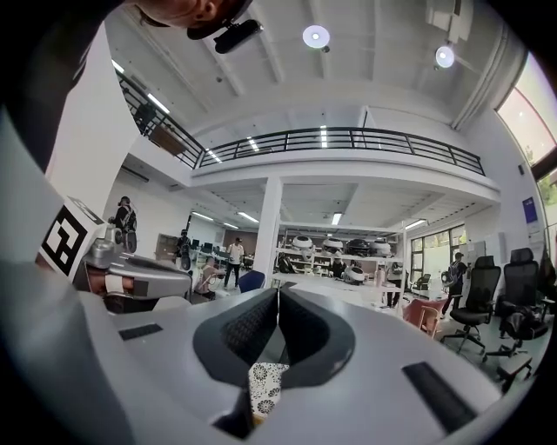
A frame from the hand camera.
nearer the camera? point column 275, row 156 or point column 208, row 175
Use a full sentence. Between point column 275, row 156 and point column 208, row 175, the one closer to the camera is point column 275, row 156.
Depth to point column 386, row 142, please. In cm, please. Use a full sentence. Point column 386, row 142 sits 190 centimetres from the camera.
camera to point column 173, row 254 distance pls
In cm, please. Use a full sentence. Point column 173, row 254 has a depth from the camera of 367 centimetres.
Point column 283, row 223 vs point column 173, row 190: is the first one farther from the camera? (yes/no) no
Point column 251, row 158 closer than 97 centimetres to the lens? (yes/no) no
Now find how far point column 275, row 156 is from point column 173, row 190. In cm, please. Use a full sentence. The direct distance between point column 173, row 190 and point column 275, row 156 works out to 338 centimetres.
